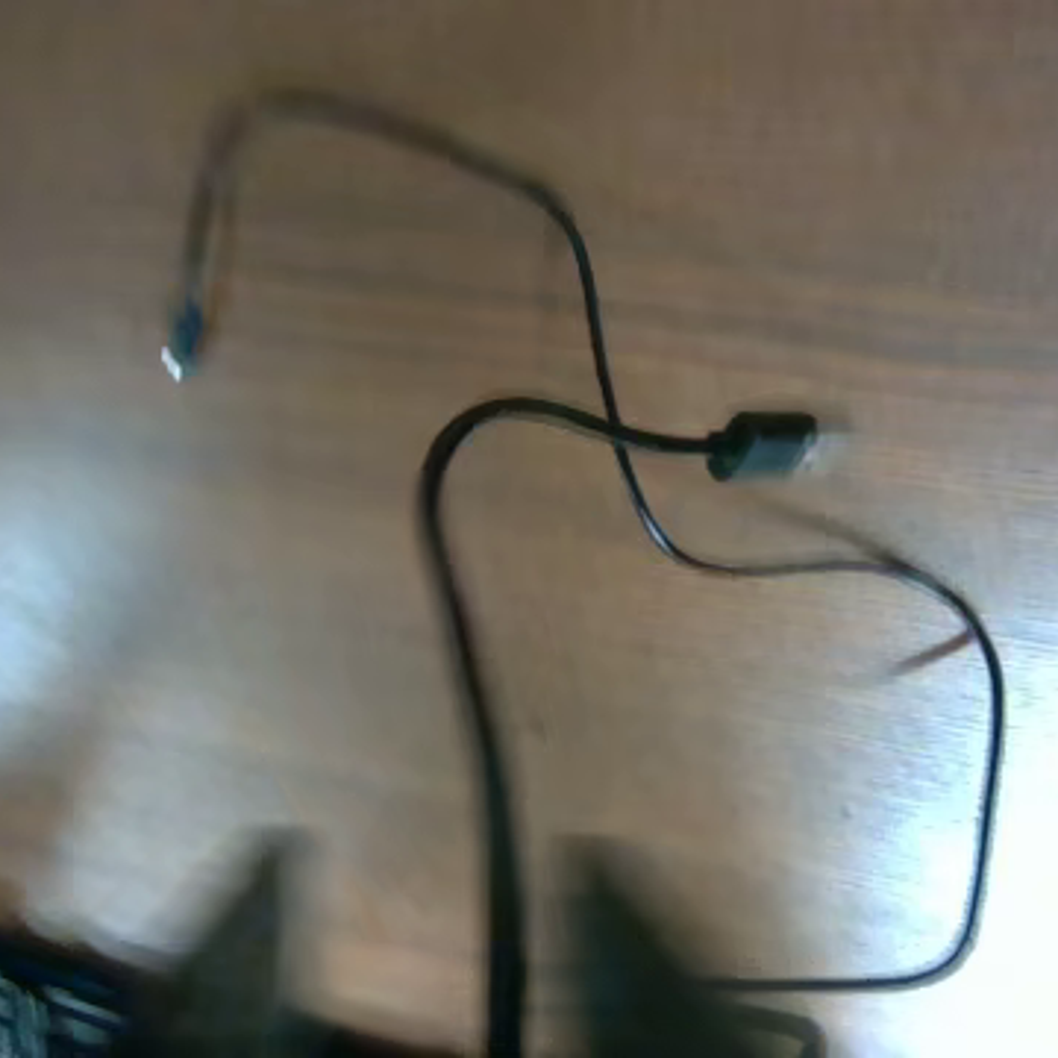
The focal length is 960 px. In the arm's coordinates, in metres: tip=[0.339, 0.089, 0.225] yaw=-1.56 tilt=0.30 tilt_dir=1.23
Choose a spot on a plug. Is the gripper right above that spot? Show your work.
Plug: pixel (765, 451)
Spot straight below the gripper: (651, 411)
Error right in the image ≈ 0.037 m
Error up in the image ≈ -0.009 m
Image right, in the arm's axes = (cos(yaw), sin(yaw)) = (cos(-1.56), sin(-1.56)) = (0.011, -1.000)
Image up, in the arm's axes = (-sin(yaw), cos(yaw)) = (1.000, 0.011)
Move = error right · image right + error up · image up = 0.037 · (0.011, -1.000) + (-0.009) · (1.000, 0.011) = (-0.009, -0.037) m
New position = tip + move = (0.339, 0.089) + (-0.009, -0.037) = (0.330, 0.052) m
Length of the move = √((-0.009)² + (-0.037)²) = 0.038 m
Lined up (within 0.02 m)? 0.038 ≥ 0.02, so no
